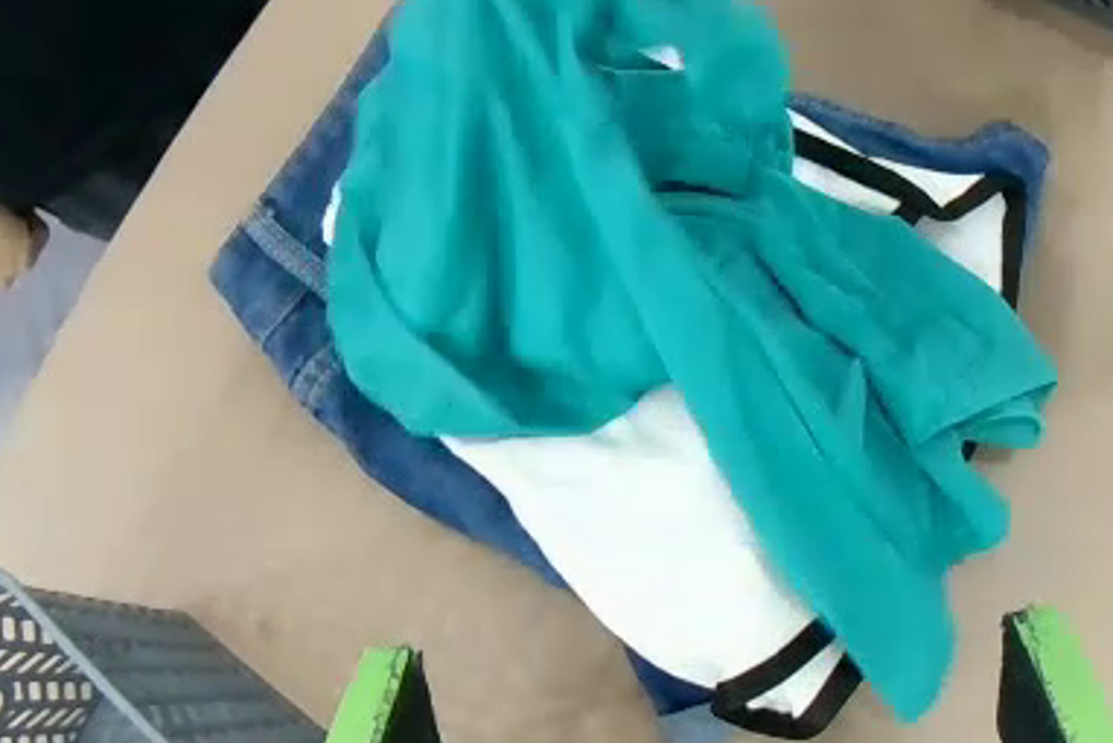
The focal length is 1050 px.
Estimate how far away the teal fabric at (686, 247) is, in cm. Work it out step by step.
Real size ≈ 27.9 cm
Opposite edges: (385, 73), (1025, 444)
Size in the image = √((1025 - 385)² + (444 - 73)²) = 740 px
Depth = focal length · real size / size in the image = 1050 · 27.9 / 740 = 39.6 cm
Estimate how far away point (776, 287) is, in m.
0.364
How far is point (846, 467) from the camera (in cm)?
33.2
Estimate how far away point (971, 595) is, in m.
0.398
